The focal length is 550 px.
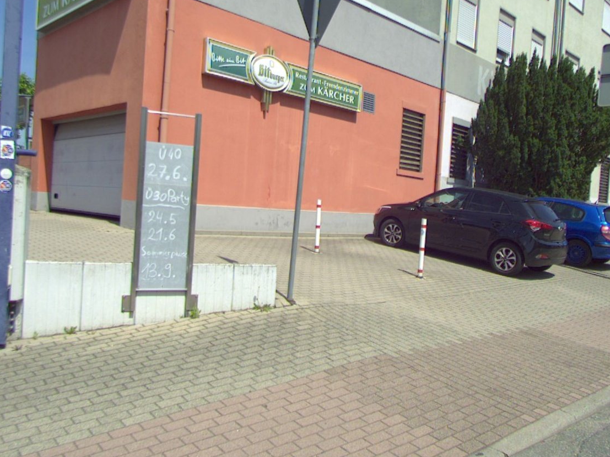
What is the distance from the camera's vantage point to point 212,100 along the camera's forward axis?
9.95 meters

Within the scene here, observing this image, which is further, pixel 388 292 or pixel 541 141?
pixel 541 141

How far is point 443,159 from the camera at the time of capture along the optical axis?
50.1 ft

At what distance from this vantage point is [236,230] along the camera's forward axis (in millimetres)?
10226

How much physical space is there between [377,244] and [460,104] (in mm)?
6360

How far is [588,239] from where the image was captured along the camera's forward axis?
1215cm

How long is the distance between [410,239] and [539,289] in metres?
3.02

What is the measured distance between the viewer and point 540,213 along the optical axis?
32.6ft

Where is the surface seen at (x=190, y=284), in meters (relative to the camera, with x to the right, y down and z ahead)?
(-1.15, 0.54, 5.47)

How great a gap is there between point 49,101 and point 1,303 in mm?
8839

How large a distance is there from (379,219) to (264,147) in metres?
3.18

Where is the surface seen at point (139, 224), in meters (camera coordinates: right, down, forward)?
(-1.57, -0.04, 5.16)

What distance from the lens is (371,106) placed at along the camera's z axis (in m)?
13.2

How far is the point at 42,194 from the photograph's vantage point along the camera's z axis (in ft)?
42.0

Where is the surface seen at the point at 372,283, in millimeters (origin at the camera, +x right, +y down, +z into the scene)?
(957, 754, 7766)

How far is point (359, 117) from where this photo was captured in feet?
41.9

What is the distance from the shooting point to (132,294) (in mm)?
5277

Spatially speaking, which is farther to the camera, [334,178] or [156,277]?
[334,178]

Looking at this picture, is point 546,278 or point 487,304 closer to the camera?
point 487,304

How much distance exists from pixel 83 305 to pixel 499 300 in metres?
5.51

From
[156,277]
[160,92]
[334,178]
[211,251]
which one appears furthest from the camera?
[334,178]

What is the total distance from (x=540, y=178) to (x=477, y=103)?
2970mm

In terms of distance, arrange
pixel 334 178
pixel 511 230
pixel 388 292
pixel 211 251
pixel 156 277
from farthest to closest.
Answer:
pixel 334 178
pixel 511 230
pixel 211 251
pixel 388 292
pixel 156 277
